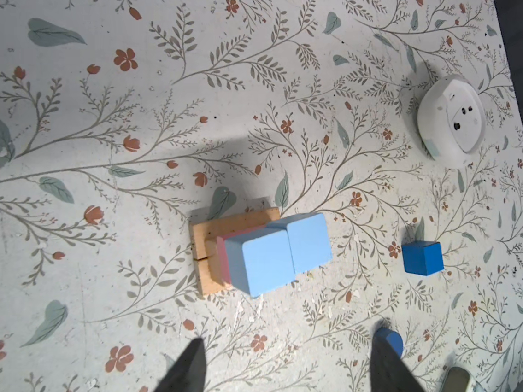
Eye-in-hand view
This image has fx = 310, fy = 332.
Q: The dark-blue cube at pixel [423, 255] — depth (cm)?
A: 33.8 cm
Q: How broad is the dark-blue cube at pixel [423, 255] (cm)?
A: 4.2 cm
